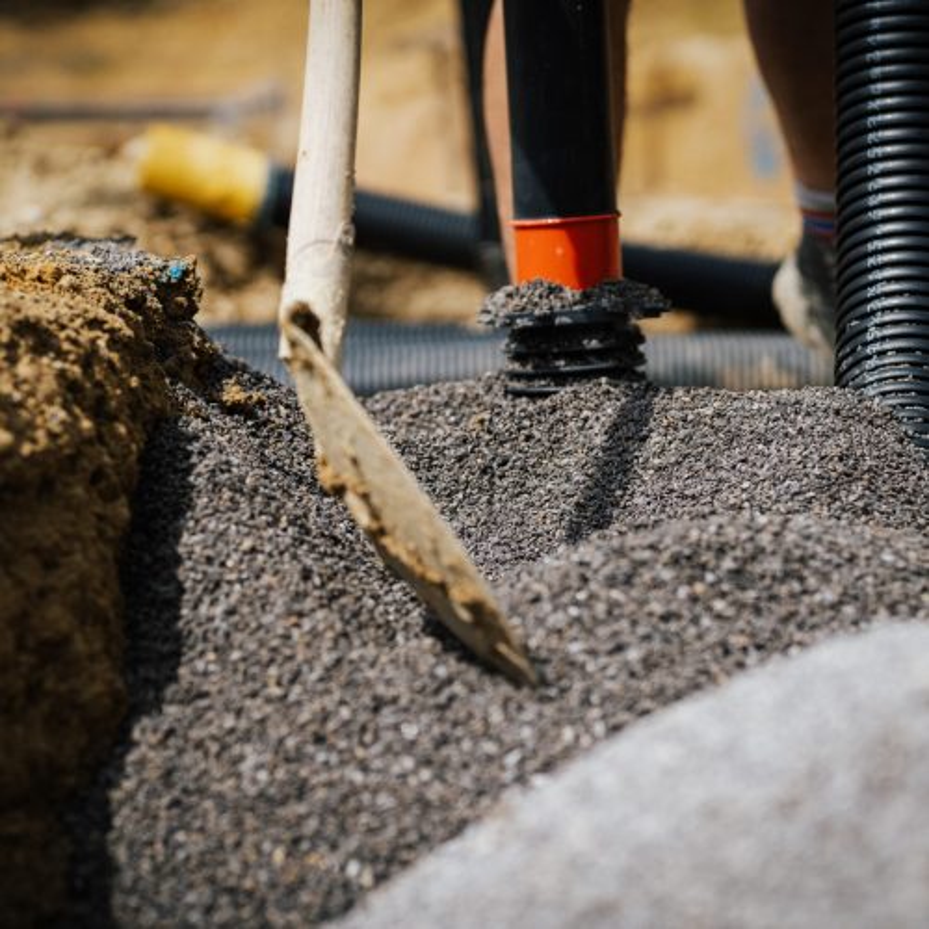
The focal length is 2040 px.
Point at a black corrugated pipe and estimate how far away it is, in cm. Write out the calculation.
Pixel: (472, 251)
Opposite edges: (268, 199), (770, 296)
Apparent size = √((770 - 268)² + (296 - 199)²) = 511 px
Physical size ≈ 87.0 cm
Distance = focal length × physical size / apparent size = 2040 × 87.0 / 511 = 347.3 cm
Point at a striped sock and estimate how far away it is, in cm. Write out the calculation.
Pixel: (816, 212)
Opposite edges: (803, 184), (829, 242)
Apparent size = √((829 - 803)² + (242 - 184)²) = 64 px
Physical size ≈ 8.1 cm
Distance = focal length × physical size / apparent size = 2040 × 8.1 / 64 = 258.2 cm
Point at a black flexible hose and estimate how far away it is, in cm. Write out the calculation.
Pixel: (482, 353)
Opposite edges: (209, 331), (827, 365)
Apparent size = √((827 - 209)² + (365 - 331)²) = 619 px
Physical size ≈ 93.9 cm
Distance = focal length × physical size / apparent size = 2040 × 93.9 / 619 = 309.5 cm
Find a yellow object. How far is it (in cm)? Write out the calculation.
Pixel: (203, 171)
Opposite edges: (140, 149), (264, 194)
Apparent size = √((264 - 140)² + (194 - 149)²) = 132 px
Physical size ≈ 24.2 cm
Distance = focal length × physical size / apparent size = 2040 × 24.2 / 132 = 374.0 cm
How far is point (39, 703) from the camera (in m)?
1.801
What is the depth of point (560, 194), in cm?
224.5
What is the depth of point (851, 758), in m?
1.706
